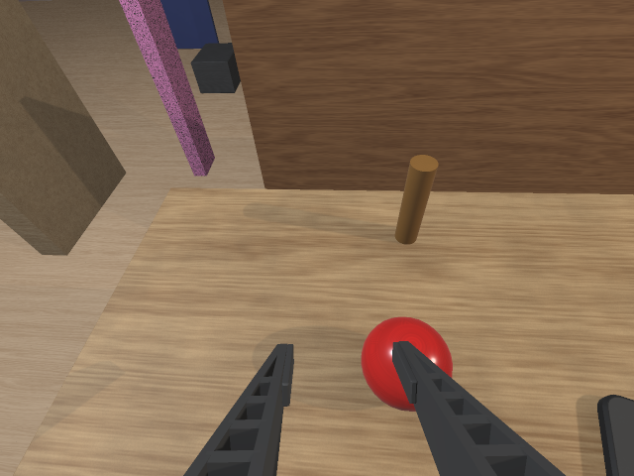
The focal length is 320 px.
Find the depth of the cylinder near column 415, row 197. 0.235m
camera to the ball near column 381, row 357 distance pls 0.171m
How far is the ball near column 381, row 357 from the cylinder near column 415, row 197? 0.118m
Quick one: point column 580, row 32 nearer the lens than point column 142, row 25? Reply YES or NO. YES
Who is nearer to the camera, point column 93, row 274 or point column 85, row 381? point column 85, row 381
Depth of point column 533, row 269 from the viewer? 0.253m
